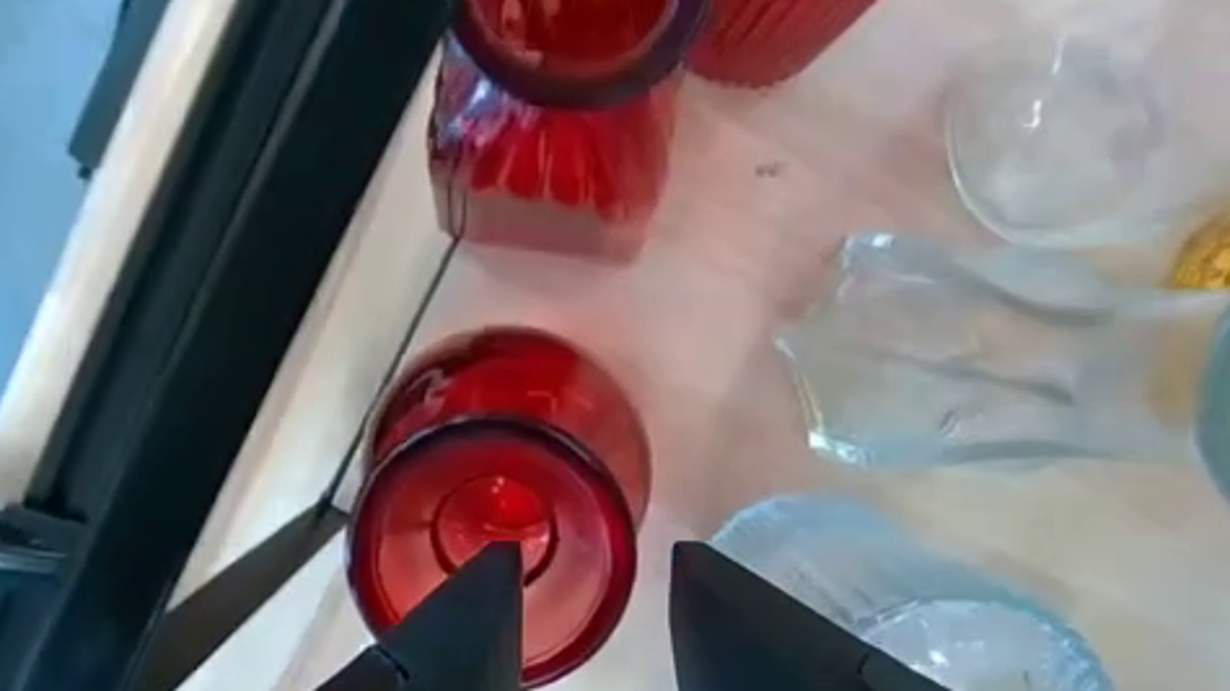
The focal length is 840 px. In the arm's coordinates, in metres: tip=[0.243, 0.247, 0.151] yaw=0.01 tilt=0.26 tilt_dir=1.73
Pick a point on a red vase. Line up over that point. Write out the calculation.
Red vase: at (511, 461)
Spot straight below the gripper: (604, 557)
Error right in the picture ≈ -0.013 m
Error up in the picture ≈ 0.014 m
Picture right, in the arm's axes = (cos(yaw), sin(yaw)) = (cos(0.01), sin(0.01)) = (1.000, 0.010)
Picture up, in the arm's axes = (-sin(yaw), cos(yaw)) = (-0.010, 1.000)
Move = error right * picture right + error up * picture up = -0.013 * (1.000, 0.010) + 0.014 * (-0.010, 1.000) = (-0.013, 0.014) m
Goal = tip + move = (0.243, 0.247) + (-0.013, 0.014) = (0.230, 0.261) m
Length of the move = sqrt((-0.013)^2 + 0.014^2) = 0.019 m
Lined up already (within 0.02 m)? 0.019 < 0.02, so yes
